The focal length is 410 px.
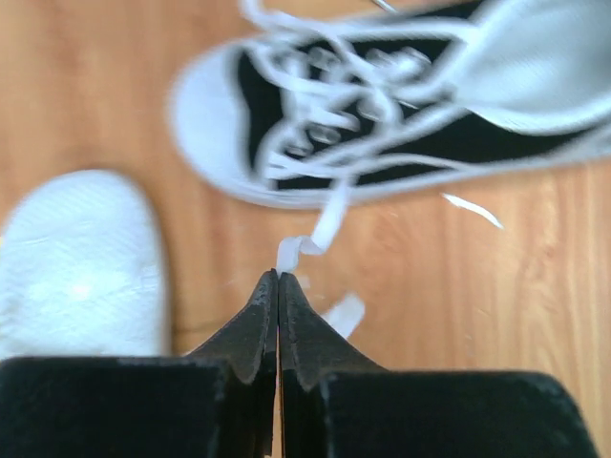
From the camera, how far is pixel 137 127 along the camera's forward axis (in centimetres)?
27.6

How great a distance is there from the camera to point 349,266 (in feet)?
0.828

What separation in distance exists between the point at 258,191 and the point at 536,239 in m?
0.152

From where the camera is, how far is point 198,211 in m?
0.272

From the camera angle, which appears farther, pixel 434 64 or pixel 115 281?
pixel 115 281

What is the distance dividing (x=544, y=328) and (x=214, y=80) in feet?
0.733

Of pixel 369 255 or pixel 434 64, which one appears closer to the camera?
pixel 434 64

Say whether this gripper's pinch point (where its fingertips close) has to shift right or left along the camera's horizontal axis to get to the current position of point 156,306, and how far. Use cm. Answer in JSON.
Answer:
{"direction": "left", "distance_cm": 8.1}

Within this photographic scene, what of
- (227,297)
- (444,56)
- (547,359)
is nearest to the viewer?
(444,56)

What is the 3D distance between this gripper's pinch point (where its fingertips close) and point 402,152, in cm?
8.1

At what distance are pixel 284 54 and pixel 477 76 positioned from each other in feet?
0.286

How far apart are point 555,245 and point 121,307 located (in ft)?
0.801

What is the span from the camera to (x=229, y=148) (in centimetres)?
21.9

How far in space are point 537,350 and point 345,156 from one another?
15.4cm

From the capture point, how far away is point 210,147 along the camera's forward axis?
22.2 centimetres

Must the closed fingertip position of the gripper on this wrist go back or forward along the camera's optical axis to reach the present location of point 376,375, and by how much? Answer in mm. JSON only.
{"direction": "back", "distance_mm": 115}

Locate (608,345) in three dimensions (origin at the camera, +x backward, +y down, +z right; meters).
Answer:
(-0.225, 0.062, 0.160)

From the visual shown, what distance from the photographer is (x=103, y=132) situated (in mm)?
282

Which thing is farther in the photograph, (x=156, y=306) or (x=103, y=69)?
(x=103, y=69)

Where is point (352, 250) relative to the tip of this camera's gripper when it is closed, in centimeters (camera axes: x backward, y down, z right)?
(-10.2, -0.6, 3.8)

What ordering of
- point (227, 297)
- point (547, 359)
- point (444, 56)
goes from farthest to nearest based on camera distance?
point (227, 297)
point (547, 359)
point (444, 56)

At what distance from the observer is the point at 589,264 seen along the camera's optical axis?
0.223 meters

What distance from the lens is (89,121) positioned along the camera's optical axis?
0.284 metres

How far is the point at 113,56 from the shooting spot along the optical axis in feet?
0.901

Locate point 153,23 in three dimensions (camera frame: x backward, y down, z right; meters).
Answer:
(-0.265, -0.135, -0.100)

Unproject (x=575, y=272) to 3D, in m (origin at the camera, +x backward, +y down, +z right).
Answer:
(-0.225, 0.023, 0.142)

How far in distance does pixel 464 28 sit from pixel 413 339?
168 millimetres
